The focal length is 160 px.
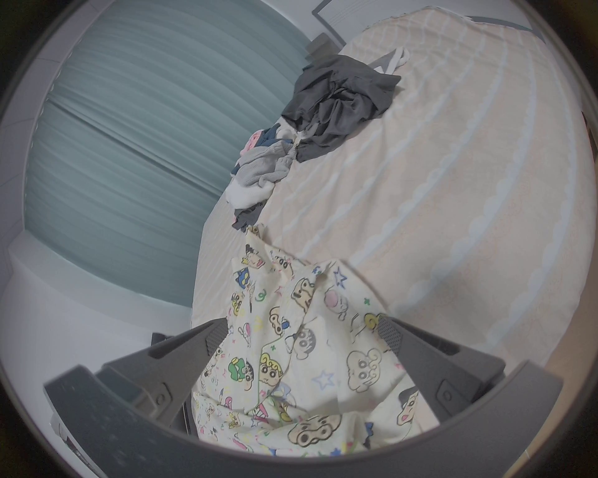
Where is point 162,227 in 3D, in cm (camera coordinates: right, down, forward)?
(-136.2, -11.2, 131.2)

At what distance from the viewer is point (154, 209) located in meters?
1.187

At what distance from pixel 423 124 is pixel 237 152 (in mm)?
1442

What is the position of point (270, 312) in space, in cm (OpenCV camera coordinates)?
(-4.5, 11.5, 23.7)

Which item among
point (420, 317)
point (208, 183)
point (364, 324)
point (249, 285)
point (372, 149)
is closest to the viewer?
point (420, 317)

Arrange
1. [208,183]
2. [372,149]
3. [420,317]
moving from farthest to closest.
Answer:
[208,183], [372,149], [420,317]

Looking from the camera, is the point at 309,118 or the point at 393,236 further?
the point at 309,118

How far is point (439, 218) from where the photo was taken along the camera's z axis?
0.133 metres

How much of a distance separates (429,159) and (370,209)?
0.342 ft

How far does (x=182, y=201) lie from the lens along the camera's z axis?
4.204 feet

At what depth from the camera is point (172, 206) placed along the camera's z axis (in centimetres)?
125.9

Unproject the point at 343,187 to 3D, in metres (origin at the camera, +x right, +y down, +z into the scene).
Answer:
(0.073, -0.085, 0.257)

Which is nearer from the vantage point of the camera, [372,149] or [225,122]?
[372,149]

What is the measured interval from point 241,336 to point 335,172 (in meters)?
0.353

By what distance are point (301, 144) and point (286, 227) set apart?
297 mm

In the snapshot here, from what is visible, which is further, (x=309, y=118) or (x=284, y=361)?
(x=309, y=118)

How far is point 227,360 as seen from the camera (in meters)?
0.263

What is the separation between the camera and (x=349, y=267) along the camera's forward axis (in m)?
0.193

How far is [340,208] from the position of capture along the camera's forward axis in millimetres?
244

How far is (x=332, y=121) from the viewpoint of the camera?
0.941ft

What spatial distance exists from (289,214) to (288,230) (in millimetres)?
41

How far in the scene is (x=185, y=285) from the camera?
175.9 centimetres

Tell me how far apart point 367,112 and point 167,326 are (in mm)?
2444
